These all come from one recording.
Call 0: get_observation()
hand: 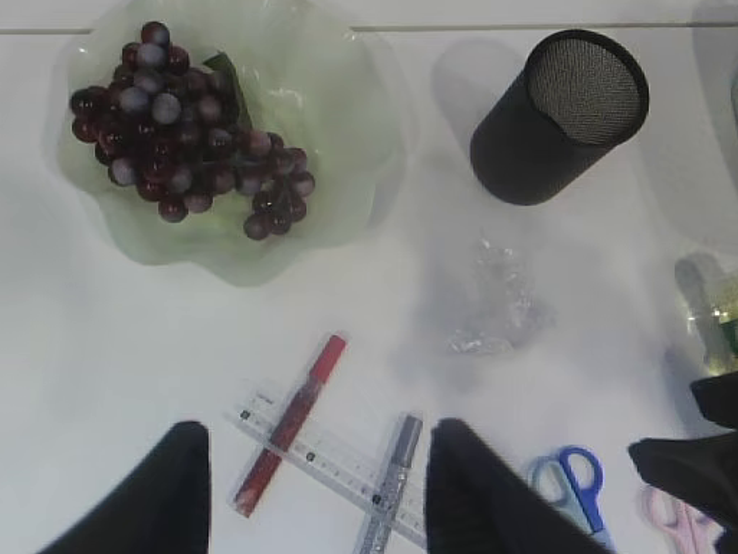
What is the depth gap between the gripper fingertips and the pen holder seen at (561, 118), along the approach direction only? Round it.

40 cm

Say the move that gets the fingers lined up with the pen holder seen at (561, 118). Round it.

17 cm right / 0 cm up

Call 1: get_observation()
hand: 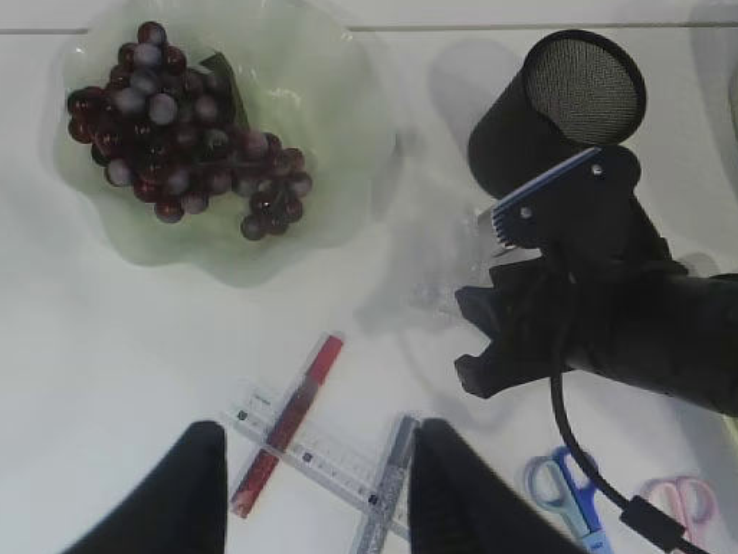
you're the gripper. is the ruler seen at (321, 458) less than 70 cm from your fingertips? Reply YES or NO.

YES

